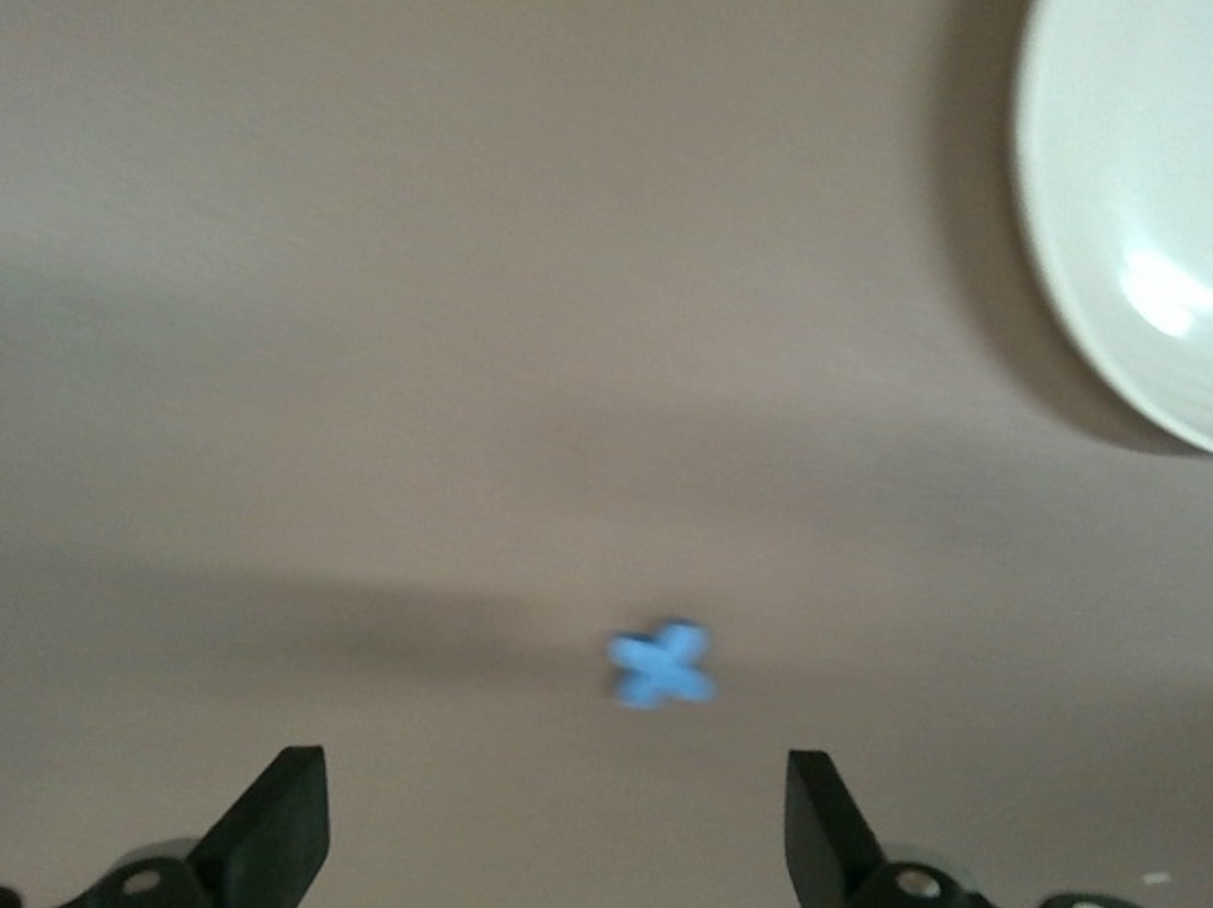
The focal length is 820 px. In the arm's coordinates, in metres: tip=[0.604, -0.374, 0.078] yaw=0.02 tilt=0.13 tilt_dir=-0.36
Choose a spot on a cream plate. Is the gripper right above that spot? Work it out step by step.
Cream plate: at (1142, 95)
Going straight down, the gripper lands at: (541, 663)
Offset right in the image ≈ 0.159 m
Offset up in the image ≈ 0.154 m
Image right, in the arm's axes = (cos(yaw), sin(yaw)) = (cos(0.02), sin(0.02)) = (1.000, 0.020)
Image up, in the arm's axes = (-sin(yaw), cos(yaw)) = (-0.020, 1.000)
Move = offset right × image right + offset up × image up = 0.159 × (1.000, 0.020) + 0.154 × (-0.020, 1.000) = (0.156, 0.157) m
Target = tip + move = (0.604, -0.374) + (0.156, 0.157) = (0.760, -0.217) m
Length of the move = √(0.156² + 0.157²) = 0.221 m
Lined up (within 0.02 m)? 0.221 ≥ 0.02, so no
